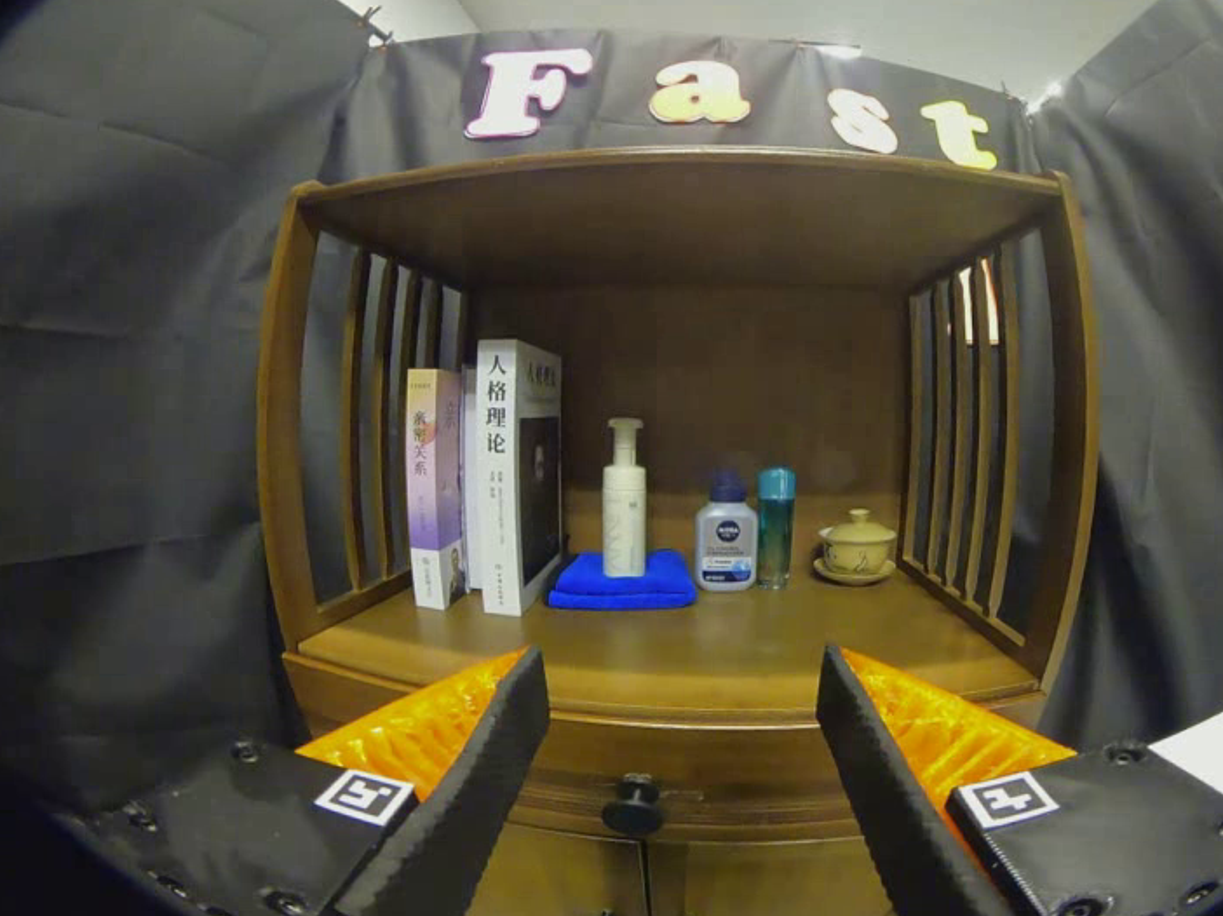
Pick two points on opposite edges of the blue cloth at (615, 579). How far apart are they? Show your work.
True size ≈ 12.1 cm
Edges: (556, 579), (690, 579)
Apparent size = 690 - 556 = 134 px
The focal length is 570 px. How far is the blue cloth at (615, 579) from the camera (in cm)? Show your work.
Distance = focal length × true size / apparent size = 570 × 12.1 / 134 = 51.5 cm
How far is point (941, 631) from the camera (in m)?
0.41
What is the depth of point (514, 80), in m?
1.08
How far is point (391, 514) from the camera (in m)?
0.47
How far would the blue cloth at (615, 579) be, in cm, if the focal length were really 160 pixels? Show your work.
Distance = focal length × true size / apparent size = 160 × 12.1 / 134 = 14.4 cm
